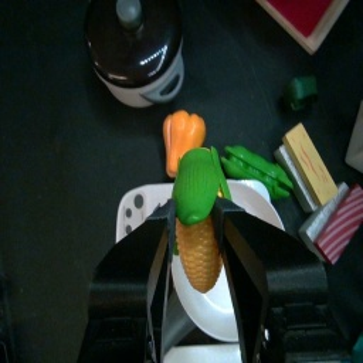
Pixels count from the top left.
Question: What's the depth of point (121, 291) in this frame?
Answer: About 2.8 inches from the camera.

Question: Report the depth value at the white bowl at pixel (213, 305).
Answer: Looks like 10.1 inches.

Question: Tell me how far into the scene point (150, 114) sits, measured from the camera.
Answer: Looks like 12.6 inches.

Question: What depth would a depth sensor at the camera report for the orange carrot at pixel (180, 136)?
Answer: About 10.7 inches from the camera.

